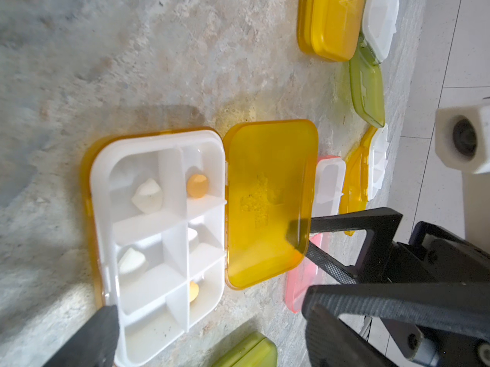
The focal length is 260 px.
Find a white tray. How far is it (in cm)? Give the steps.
Pixel: (157, 314)
Edges: (153, 136), (176, 338)
Size in the image = √((176 − 153)² + (338 − 136)²) = 203 px
Actual size ≈ 9.5 cm
Depth = focal length × actual size ÷ size in the image = 260 × 9.5 ÷ 203 = 12.2 cm
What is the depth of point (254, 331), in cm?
20.6
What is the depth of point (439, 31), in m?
0.512
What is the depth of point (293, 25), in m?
0.175
